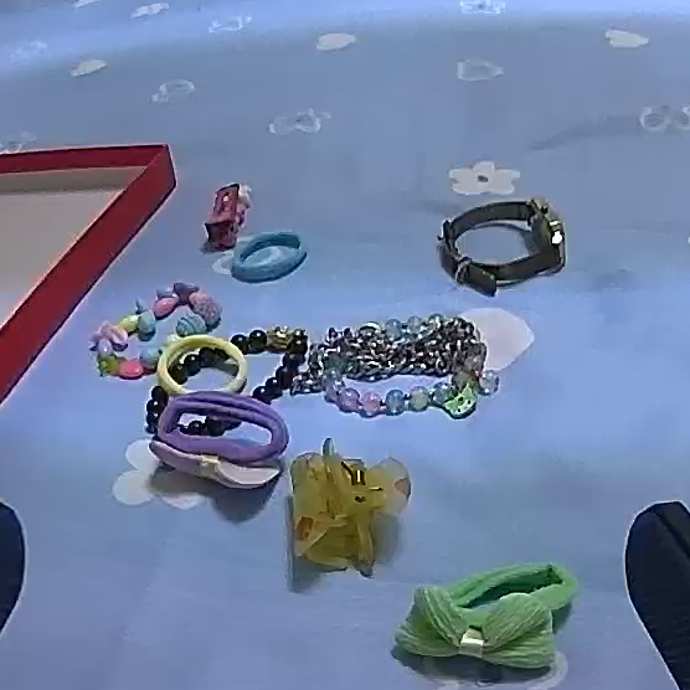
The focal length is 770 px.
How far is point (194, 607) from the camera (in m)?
0.230
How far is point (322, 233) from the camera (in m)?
0.401
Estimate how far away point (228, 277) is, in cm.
38.3
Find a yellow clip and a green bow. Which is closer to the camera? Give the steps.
Yellow clip: at (348, 509), depth ~ 23.5 cm
Green bow: at (488, 618), depth ~ 19.8 cm
Comparison: 19.8 < 23.5
Closer: green bow
